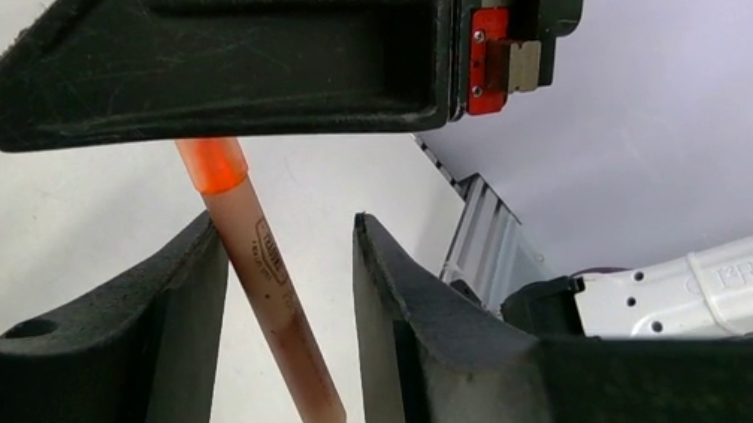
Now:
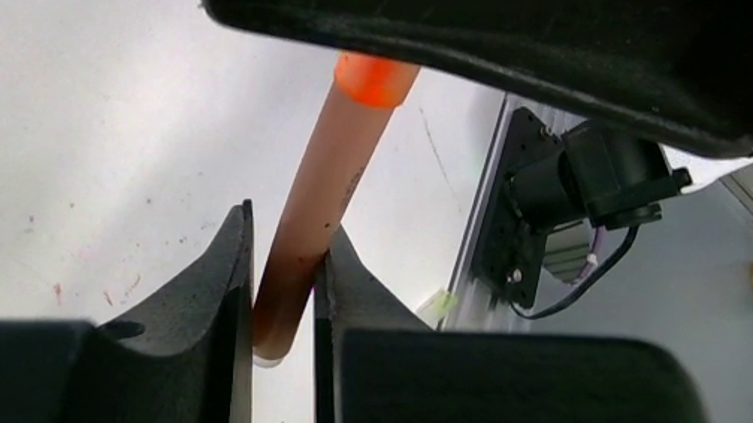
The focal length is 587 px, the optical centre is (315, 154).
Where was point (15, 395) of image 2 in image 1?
on the gripper
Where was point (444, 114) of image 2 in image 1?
hidden
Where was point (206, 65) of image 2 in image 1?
[154, 182]
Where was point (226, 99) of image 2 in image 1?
[167, 219]
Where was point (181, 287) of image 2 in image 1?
on the gripper
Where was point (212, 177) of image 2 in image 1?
hidden
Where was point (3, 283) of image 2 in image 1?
out of view
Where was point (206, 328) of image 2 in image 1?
on the gripper
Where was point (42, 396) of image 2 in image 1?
on the gripper
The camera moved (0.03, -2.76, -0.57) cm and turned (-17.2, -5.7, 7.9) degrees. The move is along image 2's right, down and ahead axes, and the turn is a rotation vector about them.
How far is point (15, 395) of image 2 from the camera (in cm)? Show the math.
Match in image 1: it moves with the camera, so can't triangulate
Estimated depth ~ 3.2 cm
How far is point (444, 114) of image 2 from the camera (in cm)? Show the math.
Match in image 1: hidden, so can't triangulate
Estimated depth ~ 53.8 cm
